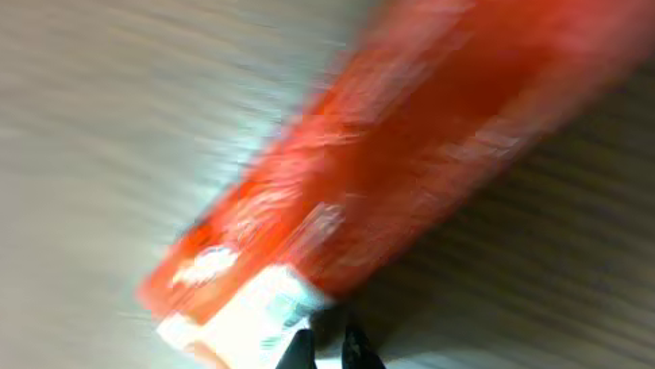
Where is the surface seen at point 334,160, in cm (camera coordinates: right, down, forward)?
(0.1, -0.4, 8.0)

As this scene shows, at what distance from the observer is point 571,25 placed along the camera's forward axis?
2.60 inches

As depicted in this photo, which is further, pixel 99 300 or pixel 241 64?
pixel 99 300

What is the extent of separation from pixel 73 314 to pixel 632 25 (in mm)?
137

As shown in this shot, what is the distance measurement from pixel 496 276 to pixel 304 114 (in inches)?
1.85

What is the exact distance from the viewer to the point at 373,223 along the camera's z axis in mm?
81

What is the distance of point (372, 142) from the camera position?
0.253 ft

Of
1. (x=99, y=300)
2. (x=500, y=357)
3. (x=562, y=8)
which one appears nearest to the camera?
(x=562, y=8)

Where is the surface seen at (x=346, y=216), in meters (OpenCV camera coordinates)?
(0.003, 0.006, 0.081)

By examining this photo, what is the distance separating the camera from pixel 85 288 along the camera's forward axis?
0.111 m

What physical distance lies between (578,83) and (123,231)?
0.097m

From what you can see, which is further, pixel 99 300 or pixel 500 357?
pixel 99 300

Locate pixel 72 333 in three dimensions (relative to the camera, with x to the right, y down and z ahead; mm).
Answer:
(-71, 41, 117)

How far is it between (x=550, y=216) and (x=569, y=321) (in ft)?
0.070

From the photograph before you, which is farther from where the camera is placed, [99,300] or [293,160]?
[99,300]

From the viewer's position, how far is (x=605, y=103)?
0.228 ft

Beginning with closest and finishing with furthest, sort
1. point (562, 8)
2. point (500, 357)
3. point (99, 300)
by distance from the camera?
point (562, 8) < point (500, 357) < point (99, 300)

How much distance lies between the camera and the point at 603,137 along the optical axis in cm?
7.1

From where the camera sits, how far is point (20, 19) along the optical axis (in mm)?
92

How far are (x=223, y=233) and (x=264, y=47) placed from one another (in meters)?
0.038

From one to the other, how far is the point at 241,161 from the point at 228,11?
28 mm

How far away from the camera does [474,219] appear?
80 millimetres

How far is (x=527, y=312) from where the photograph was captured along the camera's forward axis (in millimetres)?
82
